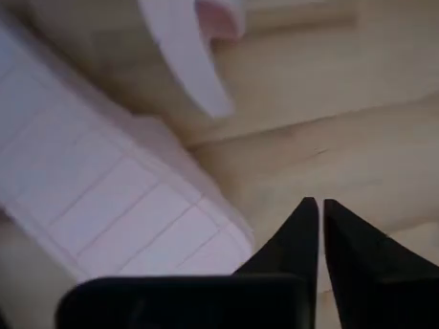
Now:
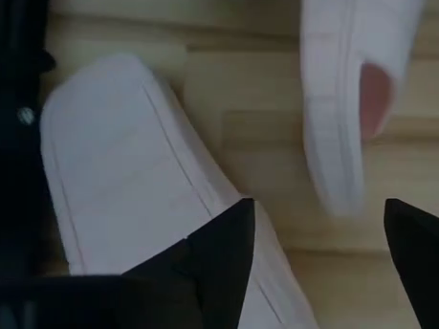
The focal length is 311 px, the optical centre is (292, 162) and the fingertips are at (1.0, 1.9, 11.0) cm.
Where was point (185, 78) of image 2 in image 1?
[31, 5]
